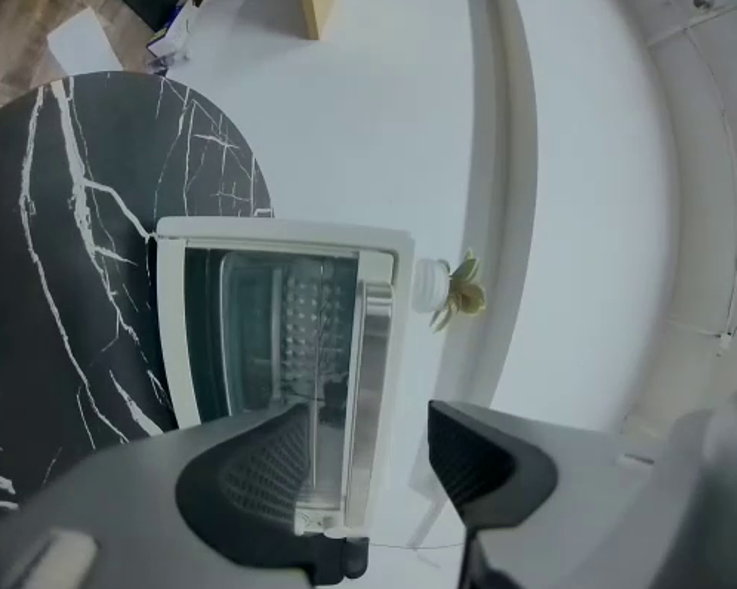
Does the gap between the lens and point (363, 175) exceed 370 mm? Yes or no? yes
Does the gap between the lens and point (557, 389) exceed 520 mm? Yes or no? yes
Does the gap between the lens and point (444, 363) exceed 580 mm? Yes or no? yes
